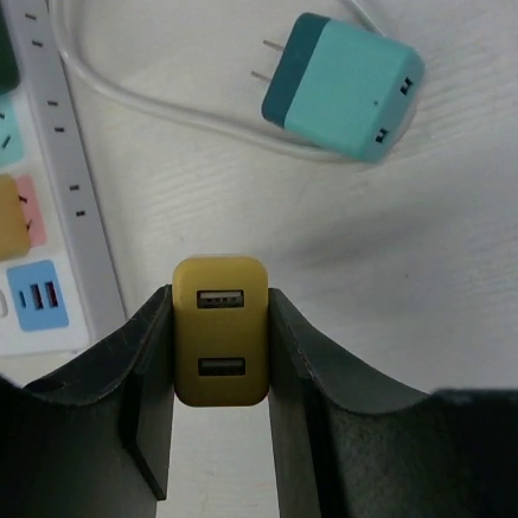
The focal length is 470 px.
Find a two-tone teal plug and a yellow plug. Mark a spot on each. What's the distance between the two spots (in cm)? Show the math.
Two-tone teal plug: pixel (344, 84), depth ≈ 15.8 cm
Yellow plug: pixel (221, 294), depth ≈ 12.3 cm
Difference across the image ≈ 7.9 cm
Depth difference = 15.8 − 12.3 = 3.5 cm
Total distance = √(difference across the image² + depth difference²) = √(7.9² + 3.5²) = 8.6 cm
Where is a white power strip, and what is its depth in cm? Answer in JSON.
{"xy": [52, 300], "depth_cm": 23.0}
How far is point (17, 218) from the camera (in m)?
0.220
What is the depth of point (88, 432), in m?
0.062
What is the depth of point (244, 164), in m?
0.209
